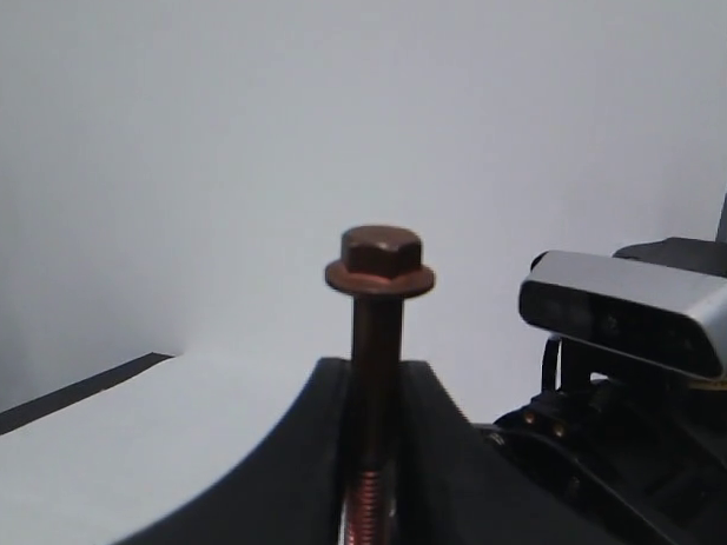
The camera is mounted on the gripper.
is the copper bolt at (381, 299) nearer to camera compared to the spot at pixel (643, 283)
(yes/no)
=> yes
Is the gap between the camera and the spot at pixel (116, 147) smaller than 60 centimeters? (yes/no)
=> no
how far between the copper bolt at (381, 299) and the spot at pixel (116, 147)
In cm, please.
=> 83.6 centimeters or so.
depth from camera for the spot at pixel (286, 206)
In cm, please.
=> Depth: 77.7 centimeters.
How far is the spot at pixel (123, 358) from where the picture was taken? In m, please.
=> About 0.915 meters from the camera.
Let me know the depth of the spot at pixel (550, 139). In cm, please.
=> Roughly 65.4 centimeters.
